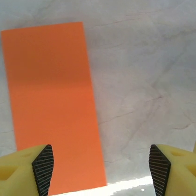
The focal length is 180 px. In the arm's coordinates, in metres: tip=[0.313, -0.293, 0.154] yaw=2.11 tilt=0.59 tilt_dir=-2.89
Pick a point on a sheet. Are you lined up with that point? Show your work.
Sheet: pixel (51, 103)
Going straight down, the gripper lands at: (80, 126)
Offset right in the image ~ -0.034 m
Offset up in the image ~ 0.029 m
Image right, in the arm's axes = (cos(yaw), sin(yaw)) = (cos(2.11), sin(2.11)) = (-0.513, 0.858)
Image up, in the arm's axes = (-sin(yaw), cos(yaw)) = (-0.858, -0.513)
Move = offset right * image right + offset up * image up = -0.034 * (-0.513, 0.858) + 0.029 * (-0.858, -0.513) = (-0.007, -0.044) m
New position = tip + move = (0.313, -0.293) + (-0.007, -0.044) = (0.306, -0.337) m
Distance to move = sqrt((-0.007)**2 + (-0.044)**2) = 0.045 m
Lined up (within 0.02 m)? 0.045 >= 0.02, so no
